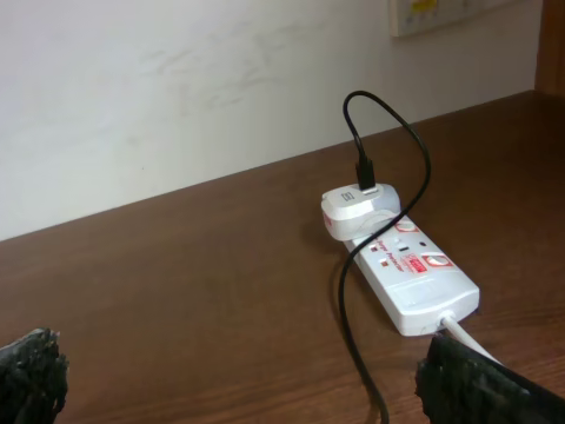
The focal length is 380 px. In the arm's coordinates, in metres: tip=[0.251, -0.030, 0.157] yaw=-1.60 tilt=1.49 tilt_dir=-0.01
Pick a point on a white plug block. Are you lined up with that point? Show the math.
White plug block: pixel (425, 290)
Going straight down, the gripper lands: below the picture
Offset right in the picture: about 0.102 m
Offset up in the picture: about 0.157 m
Picture right, in the arm's axes = (cos(yaw), sin(yaw)) = (cos(-1.60), sin(-1.60)) = (-0.029, -1.000)
Picture up, in the arm's axes = (-sin(yaw), cos(yaw)) = (1.000, -0.029)
Move = offset right * picture right + offset up * picture up = 0.102 * (-0.029, -1.000) + 0.157 * (1.000, -0.029) = (0.154, -0.107) m
Goal = tip + move = (0.251, -0.030) + (0.154, -0.107) = (0.405, -0.137) m
Distance to move = sqrt(0.154^2 + (-0.107)^2) = 0.188 m
Lined up (within 0.02 m)? 0.188 >= 0.02, so no
